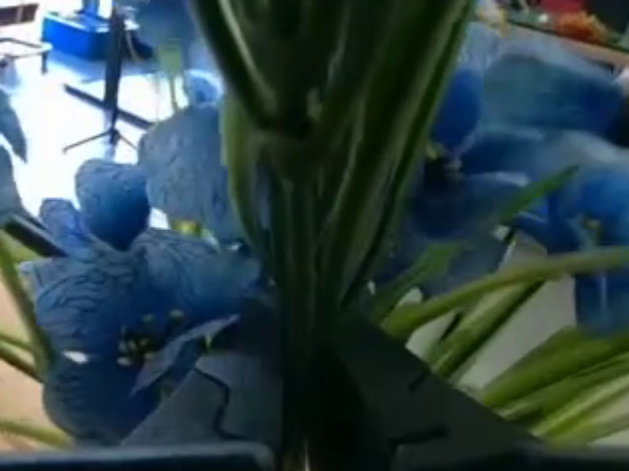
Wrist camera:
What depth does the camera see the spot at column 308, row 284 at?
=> 9.1 centimeters
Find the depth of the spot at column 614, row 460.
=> 3.8 centimeters
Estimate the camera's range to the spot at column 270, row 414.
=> 6.6 centimeters
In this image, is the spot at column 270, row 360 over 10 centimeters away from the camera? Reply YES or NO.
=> NO
